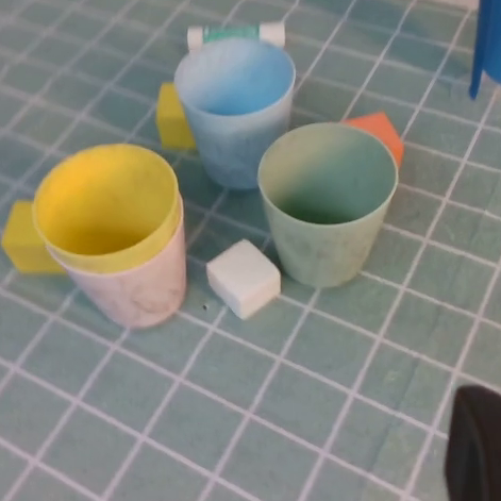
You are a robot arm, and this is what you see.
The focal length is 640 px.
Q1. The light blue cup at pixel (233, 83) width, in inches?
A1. Looks like 2.8 in.

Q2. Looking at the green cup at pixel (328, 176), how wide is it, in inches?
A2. roughly 3.0 in

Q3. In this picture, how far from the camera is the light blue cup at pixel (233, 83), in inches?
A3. About 18.2 in.

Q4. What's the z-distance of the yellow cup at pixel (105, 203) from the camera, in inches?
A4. 15.4 in from the camera.

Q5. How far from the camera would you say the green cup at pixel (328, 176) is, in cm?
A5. The camera is 42.1 cm from the green cup at pixel (328, 176).

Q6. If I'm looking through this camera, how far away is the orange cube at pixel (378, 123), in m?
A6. The camera is 0.461 m from the orange cube at pixel (378, 123).

